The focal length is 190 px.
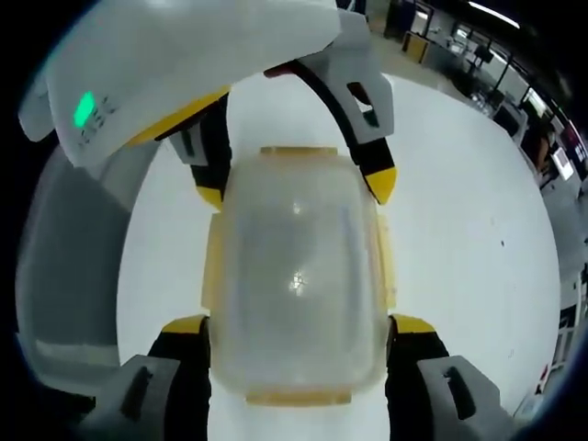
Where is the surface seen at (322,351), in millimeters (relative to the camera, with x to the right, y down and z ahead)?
(16, 79, 105)

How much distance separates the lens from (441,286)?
176 mm

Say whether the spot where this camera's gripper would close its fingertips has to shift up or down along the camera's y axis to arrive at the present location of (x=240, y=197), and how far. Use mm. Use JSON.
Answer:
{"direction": "up", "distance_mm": 75}

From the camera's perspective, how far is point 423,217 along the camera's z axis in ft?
0.685

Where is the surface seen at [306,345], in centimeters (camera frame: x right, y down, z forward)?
(0.6, 7.5, 10.7)

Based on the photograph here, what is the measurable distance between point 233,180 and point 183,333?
0.343ft

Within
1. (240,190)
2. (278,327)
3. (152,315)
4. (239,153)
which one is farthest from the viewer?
(239,153)

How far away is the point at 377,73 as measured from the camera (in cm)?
5.6

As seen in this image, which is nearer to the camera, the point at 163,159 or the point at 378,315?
the point at 378,315

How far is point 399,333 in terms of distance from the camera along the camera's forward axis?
0.077 metres

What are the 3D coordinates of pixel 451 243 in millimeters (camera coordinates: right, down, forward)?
(201, 22, 195)

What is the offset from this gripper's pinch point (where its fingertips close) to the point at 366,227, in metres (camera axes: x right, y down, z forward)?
(0.037, -0.055, 0.002)

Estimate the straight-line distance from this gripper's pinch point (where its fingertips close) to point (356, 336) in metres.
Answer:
0.037

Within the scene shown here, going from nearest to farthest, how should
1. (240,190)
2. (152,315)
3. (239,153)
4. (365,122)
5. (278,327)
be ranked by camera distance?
(365,122) → (278,327) → (240,190) → (152,315) → (239,153)

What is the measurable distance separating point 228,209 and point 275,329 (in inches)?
3.27

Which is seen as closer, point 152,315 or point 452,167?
point 152,315

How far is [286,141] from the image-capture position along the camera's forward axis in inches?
9.74

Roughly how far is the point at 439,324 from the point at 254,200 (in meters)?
0.234

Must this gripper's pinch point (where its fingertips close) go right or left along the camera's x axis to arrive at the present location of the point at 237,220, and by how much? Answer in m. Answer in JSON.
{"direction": "left", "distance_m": 0.050}

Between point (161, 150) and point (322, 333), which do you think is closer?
point (322, 333)

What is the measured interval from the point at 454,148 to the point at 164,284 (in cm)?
51.9

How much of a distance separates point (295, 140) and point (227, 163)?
0.517ft

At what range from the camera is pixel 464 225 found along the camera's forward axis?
206 mm

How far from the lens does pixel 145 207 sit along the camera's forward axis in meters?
0.210

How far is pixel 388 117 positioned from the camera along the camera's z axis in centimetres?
7.2

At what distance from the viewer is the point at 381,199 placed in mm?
125

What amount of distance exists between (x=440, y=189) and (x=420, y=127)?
0.149 meters
